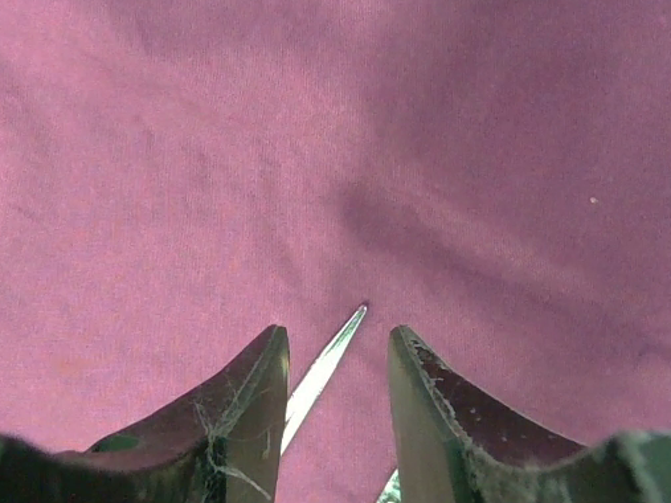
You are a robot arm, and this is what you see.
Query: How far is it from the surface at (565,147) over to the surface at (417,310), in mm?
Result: About 73 mm apart.
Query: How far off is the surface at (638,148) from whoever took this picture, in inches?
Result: About 7.2 in.
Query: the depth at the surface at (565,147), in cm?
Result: That's 18.6 cm.
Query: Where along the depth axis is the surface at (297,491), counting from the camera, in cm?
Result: It's 22.1 cm away.
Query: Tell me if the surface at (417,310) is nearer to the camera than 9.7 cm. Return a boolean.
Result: false
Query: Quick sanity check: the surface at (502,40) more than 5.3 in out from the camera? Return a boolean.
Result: true
